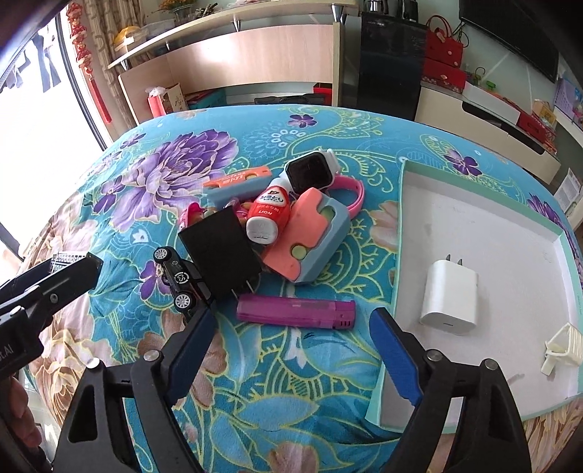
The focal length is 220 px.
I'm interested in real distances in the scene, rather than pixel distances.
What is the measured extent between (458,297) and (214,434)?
0.181m

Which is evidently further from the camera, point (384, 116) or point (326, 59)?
point (326, 59)

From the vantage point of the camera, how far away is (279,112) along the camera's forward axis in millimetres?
312

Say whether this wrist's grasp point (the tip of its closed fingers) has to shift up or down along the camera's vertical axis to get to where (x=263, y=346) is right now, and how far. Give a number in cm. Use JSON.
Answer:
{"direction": "down", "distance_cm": 2.7}

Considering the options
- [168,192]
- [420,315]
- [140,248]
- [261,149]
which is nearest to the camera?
[420,315]

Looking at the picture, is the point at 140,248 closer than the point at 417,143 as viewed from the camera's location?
Yes

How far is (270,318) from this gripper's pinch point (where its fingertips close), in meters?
0.021

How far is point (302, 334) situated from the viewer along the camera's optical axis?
140 mm

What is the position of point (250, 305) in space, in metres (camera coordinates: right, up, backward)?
(-0.027, -0.037, -0.146)

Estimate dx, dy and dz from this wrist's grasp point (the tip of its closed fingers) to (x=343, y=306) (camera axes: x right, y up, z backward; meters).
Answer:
(0.034, 0.000, -0.011)

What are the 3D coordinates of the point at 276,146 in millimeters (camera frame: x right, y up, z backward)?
(-18, 130, -258)

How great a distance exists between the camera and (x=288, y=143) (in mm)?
259

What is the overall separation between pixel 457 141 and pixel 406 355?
0.370 metres

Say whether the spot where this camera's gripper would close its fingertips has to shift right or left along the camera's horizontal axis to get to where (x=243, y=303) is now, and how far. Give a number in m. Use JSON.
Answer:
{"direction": "left", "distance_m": 0.033}

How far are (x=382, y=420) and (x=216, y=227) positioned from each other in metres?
0.165

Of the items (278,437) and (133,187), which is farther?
(133,187)

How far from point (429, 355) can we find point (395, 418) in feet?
0.246

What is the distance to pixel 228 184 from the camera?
7.63 inches

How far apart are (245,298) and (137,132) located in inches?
19.13

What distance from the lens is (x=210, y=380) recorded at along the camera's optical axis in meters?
0.123

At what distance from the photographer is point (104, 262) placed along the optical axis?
181 mm

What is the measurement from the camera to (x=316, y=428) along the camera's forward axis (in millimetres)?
103

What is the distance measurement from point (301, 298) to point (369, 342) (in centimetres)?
5.5

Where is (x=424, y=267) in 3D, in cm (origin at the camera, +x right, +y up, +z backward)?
(10.8, -1.4, -15.7)

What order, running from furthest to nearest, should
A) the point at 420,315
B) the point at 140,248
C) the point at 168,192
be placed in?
1. the point at 168,192
2. the point at 140,248
3. the point at 420,315

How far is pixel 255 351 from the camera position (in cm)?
13.5

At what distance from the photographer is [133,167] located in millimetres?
277
